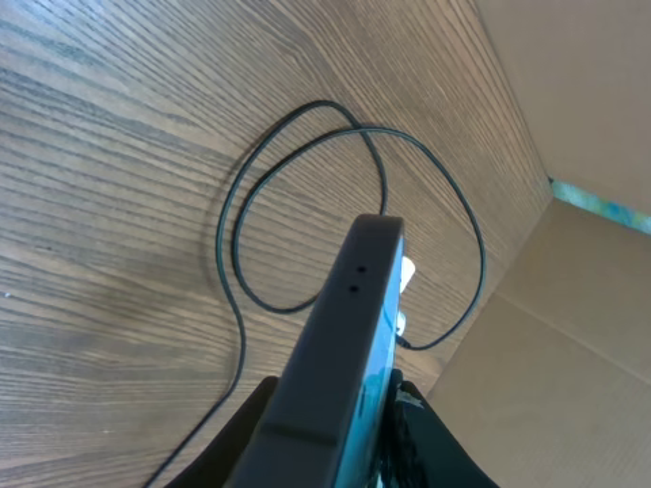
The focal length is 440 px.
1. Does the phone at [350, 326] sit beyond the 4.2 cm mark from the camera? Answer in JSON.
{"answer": true}
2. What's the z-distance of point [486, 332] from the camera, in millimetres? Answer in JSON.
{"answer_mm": 822}
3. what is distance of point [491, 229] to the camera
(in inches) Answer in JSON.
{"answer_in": 27.7}
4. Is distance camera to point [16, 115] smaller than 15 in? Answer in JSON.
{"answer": true}
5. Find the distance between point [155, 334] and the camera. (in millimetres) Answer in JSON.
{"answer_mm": 367}
